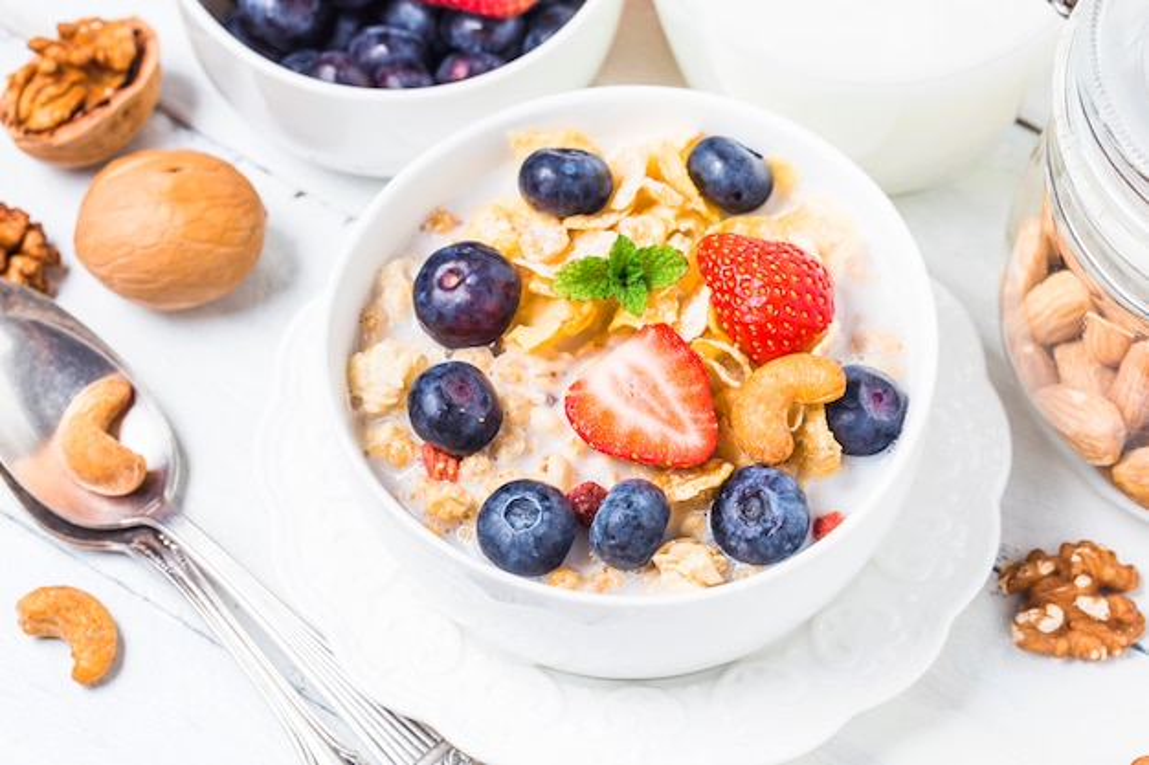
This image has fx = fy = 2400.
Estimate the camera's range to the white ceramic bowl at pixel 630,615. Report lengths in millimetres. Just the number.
446

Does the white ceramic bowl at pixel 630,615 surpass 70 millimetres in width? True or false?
True

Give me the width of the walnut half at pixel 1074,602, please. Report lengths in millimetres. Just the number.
25

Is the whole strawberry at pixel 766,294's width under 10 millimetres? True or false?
False

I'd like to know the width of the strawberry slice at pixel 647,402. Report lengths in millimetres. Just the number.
29

